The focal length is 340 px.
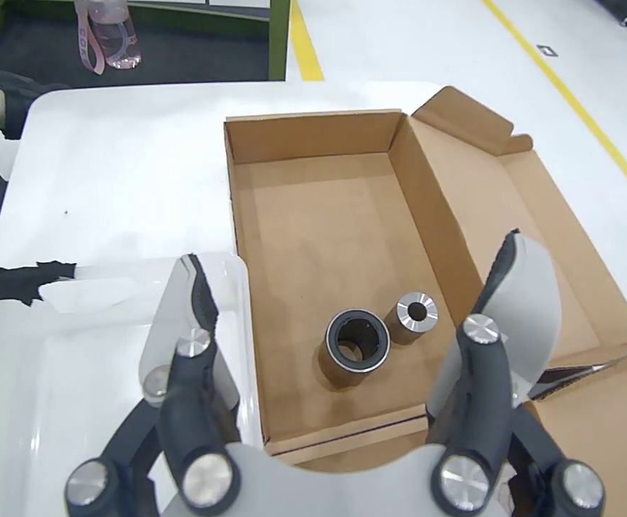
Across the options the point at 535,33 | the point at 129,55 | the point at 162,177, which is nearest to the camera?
the point at 162,177

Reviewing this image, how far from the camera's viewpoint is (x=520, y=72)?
1637 millimetres

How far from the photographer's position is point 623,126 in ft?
5.092

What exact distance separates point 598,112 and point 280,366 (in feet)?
7.076

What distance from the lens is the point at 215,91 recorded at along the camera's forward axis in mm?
483

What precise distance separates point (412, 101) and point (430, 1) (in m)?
1.980

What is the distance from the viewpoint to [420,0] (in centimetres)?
187.5

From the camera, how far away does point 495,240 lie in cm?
34.5

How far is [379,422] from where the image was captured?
247 mm

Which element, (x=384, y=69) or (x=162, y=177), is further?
(x=384, y=69)

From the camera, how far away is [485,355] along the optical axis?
0.081 meters

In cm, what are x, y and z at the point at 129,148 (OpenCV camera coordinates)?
(-22.4, -13.4, 42.9)

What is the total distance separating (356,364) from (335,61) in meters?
1.587

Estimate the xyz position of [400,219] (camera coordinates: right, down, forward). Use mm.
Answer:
(102, -48, 403)

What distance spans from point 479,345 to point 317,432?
0.193m

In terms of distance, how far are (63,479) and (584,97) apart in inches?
93.59

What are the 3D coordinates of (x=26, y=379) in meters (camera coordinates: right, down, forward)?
(-0.245, 0.103, 0.307)

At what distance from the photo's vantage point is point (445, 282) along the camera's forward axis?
0.356 m

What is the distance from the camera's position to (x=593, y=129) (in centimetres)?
149.6

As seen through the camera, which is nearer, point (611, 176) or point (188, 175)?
point (188, 175)

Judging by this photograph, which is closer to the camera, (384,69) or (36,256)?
(36,256)

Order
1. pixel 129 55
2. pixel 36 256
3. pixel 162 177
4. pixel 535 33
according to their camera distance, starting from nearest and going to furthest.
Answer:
pixel 36 256, pixel 162 177, pixel 129 55, pixel 535 33

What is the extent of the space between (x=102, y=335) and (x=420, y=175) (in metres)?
0.358
